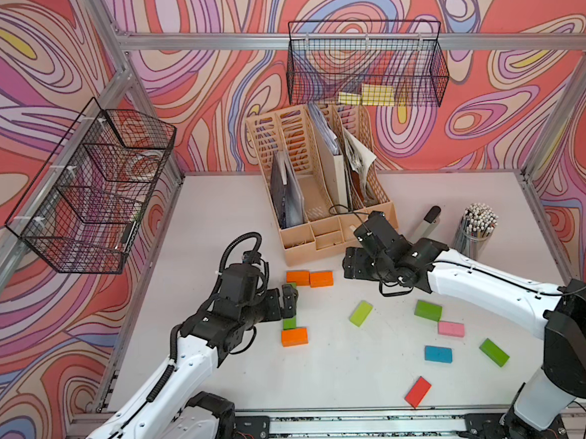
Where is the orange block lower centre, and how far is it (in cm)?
(296, 337), 89.0 cm
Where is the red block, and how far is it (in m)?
(419, 389), 0.803 m
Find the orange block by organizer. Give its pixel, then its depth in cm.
(301, 277), 96.3 cm
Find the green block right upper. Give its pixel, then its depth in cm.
(424, 308), 90.5 cm
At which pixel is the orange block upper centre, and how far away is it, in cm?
(321, 279), 96.8 cm
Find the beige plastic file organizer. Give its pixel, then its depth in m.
(312, 169), 1.192 m
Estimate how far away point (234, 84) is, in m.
1.03
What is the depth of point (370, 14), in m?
0.90
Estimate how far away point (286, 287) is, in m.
0.76
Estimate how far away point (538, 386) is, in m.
0.56
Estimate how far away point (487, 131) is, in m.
1.15
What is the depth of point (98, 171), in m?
0.81
